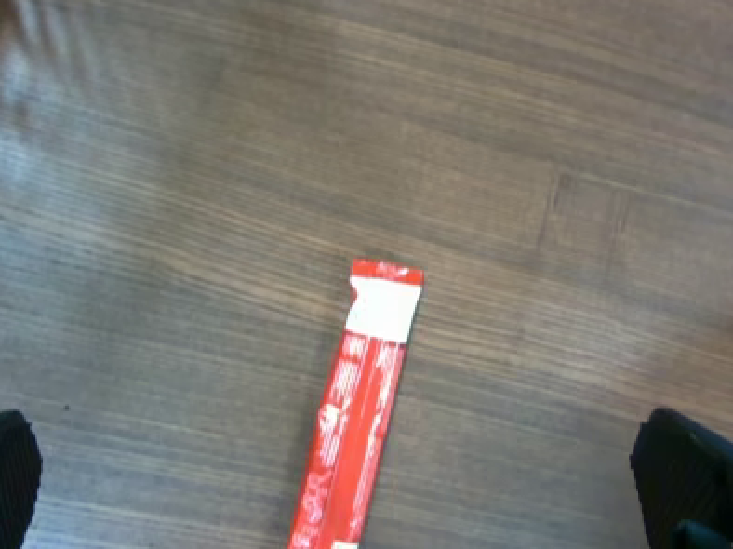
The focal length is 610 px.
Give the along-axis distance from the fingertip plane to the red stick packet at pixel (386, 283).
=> 15.2 centimetres
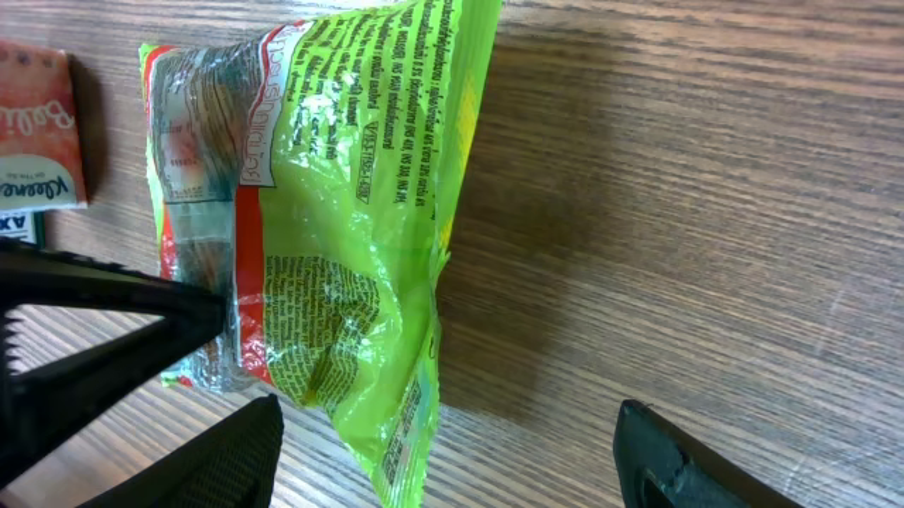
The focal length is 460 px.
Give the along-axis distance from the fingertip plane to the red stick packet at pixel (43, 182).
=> 12.8 centimetres
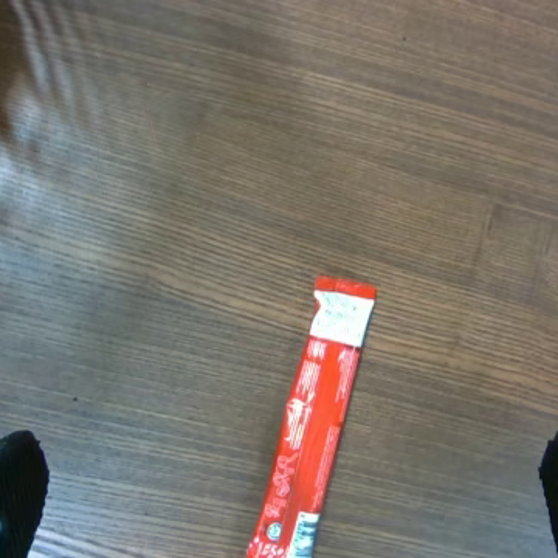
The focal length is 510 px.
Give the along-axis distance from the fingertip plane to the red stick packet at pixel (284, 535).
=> 9.0 centimetres
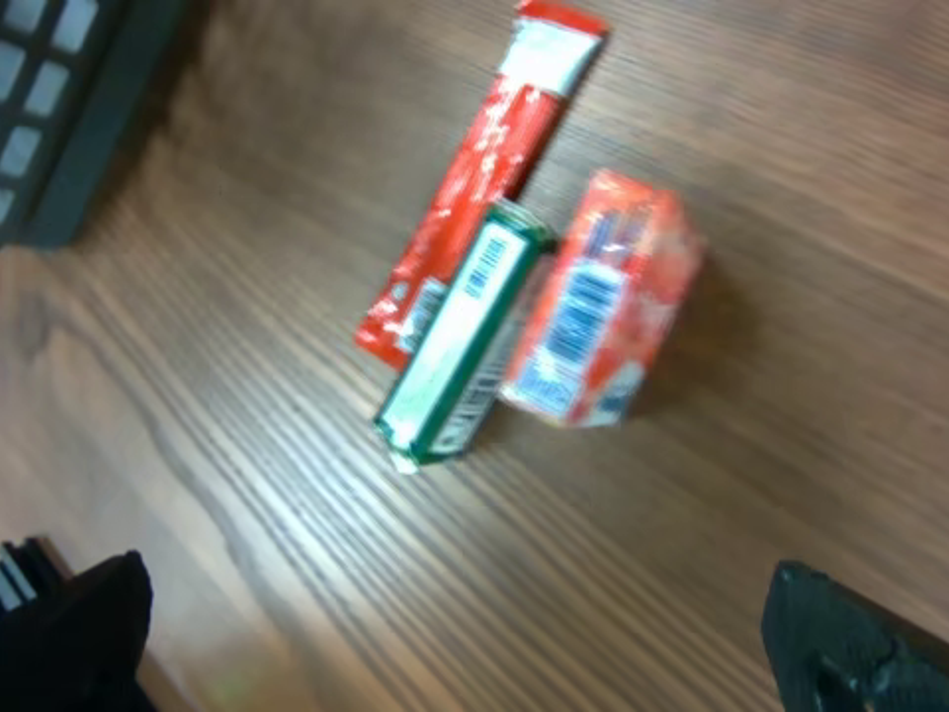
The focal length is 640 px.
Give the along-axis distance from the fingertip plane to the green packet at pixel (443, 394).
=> 13.0 centimetres
